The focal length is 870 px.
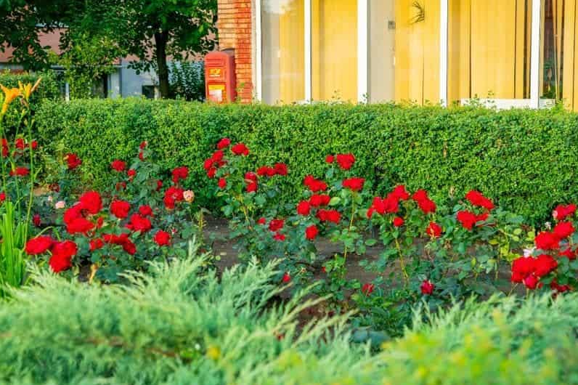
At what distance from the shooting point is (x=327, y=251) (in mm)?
6377

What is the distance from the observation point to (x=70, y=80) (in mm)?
12453

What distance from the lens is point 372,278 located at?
5435mm

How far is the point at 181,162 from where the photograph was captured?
26.7 ft

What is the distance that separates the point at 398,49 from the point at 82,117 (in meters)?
3.72

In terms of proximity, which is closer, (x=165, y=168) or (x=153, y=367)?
(x=153, y=367)

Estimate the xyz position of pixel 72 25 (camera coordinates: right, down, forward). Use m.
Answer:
(-4.08, -3.15, 16.21)

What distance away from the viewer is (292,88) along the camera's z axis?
35.6ft

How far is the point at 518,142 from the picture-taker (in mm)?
6461

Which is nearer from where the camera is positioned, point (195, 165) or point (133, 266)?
point (133, 266)

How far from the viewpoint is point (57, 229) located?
5264 millimetres

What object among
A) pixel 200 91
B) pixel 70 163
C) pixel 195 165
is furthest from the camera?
pixel 200 91

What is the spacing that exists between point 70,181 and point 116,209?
3035mm

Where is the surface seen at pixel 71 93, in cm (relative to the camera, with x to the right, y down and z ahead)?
(-313, -143, 1240)

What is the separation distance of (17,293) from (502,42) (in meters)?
7.68

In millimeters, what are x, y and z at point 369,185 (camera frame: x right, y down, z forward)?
(549, -47, 5961)

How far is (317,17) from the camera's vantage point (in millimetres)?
10516

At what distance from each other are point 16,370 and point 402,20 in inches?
327

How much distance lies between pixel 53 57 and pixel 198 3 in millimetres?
3920

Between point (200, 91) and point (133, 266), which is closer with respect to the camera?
point (133, 266)

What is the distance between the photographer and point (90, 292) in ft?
9.01

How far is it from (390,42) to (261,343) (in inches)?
316

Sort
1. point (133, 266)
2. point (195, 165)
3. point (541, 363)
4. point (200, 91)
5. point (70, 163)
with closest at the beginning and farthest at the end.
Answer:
point (541, 363)
point (133, 266)
point (70, 163)
point (195, 165)
point (200, 91)
